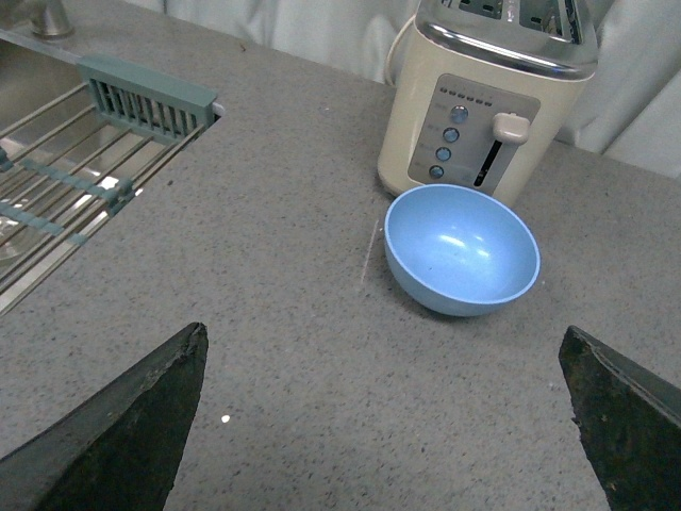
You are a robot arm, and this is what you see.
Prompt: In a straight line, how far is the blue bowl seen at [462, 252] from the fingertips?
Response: Approximately 0.337 meters.

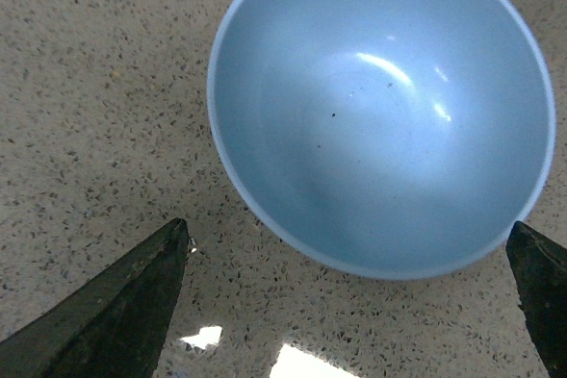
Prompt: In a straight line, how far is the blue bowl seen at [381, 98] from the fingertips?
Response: Approximately 0.117 meters.

